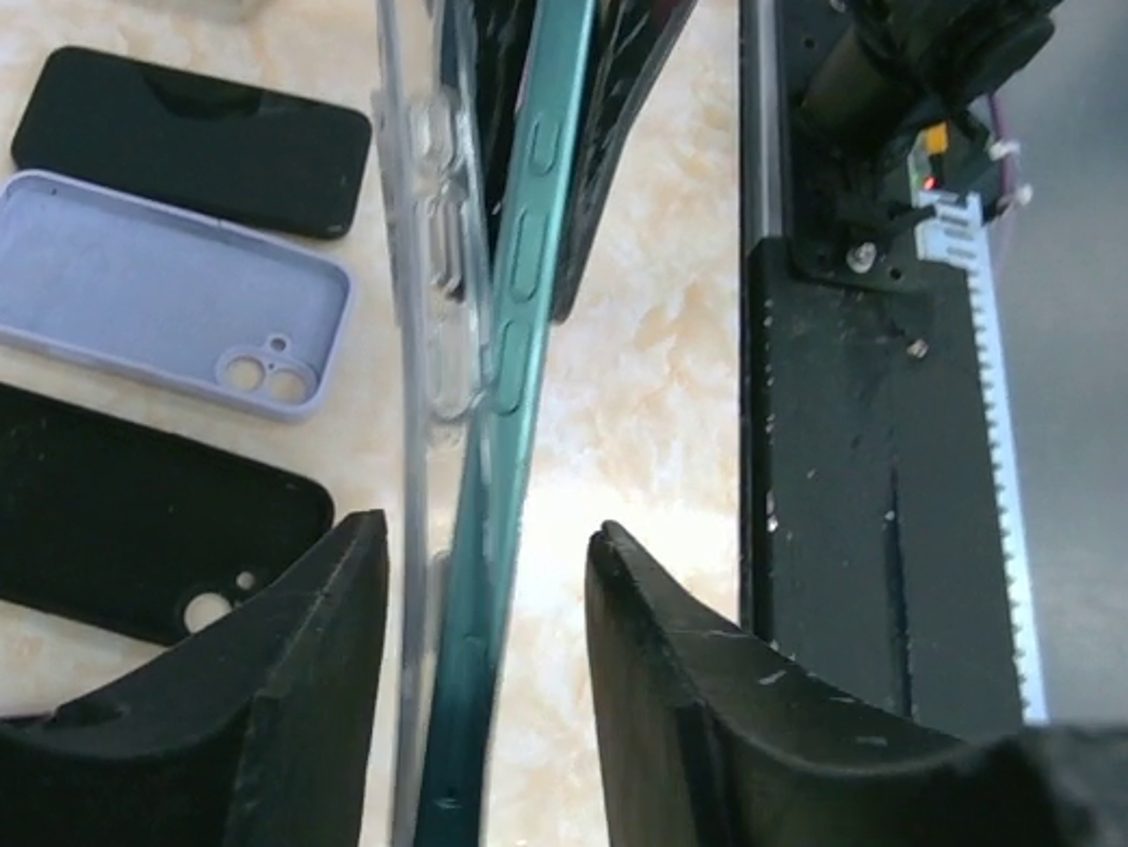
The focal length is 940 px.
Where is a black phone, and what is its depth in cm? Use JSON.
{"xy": [243, 152], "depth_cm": 41.6}
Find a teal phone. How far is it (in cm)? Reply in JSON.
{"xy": [473, 633], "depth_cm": 10.7}
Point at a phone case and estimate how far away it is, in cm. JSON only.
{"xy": [154, 293], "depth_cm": 38.5}
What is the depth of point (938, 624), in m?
0.404
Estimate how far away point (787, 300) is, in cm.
45.4
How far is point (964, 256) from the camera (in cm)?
48.9
